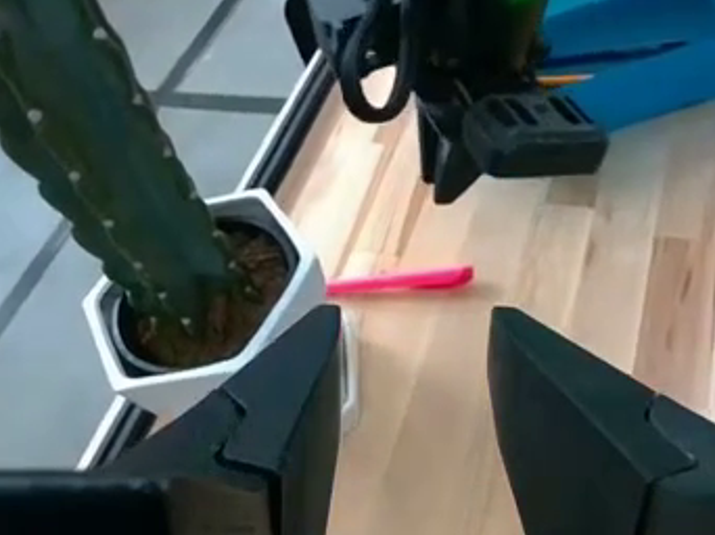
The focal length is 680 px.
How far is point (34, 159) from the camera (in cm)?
28.0
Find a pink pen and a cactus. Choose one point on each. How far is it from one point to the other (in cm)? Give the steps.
Pink pen: at (446, 278), depth ≈ 49.9 cm
Cactus: at (40, 63), depth ≈ 24.7 cm
Offset in the image plane ≈ 20.5 cm
Depth offset = 49.9 - 24.7 = 25.2 cm
Total distance = √(offset in the image plane² + depth offset²) = √(20.5² + 25.2²) = 32.5 cm
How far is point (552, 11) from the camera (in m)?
0.658
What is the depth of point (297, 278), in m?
0.370
